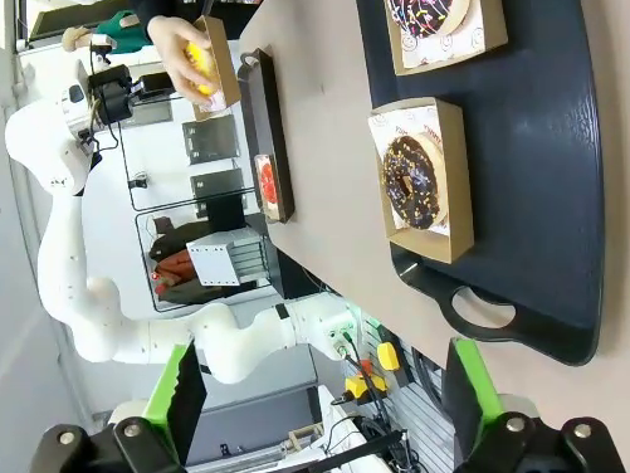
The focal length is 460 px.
- Give the 3D distance separating pixel (424, 106) and pixel (247, 425). Reply in plain English.
- Looks like 16.5 ft.
- In this picture, how far from the camera is pixel (288, 378)? Reply in plain English.
- 15.6 ft.
- Please report the distance between the lens and pixel (428, 73). Reply in plain English.
- About 1.3 ft from the camera.
- Camera distance of pixel (3, 268)? Reply in plain English.
- Pixel (3, 268) sits about 9.4 ft away.
- Estimate depth: pixel (424, 106). Reply in plain English.
- 1.3 ft.
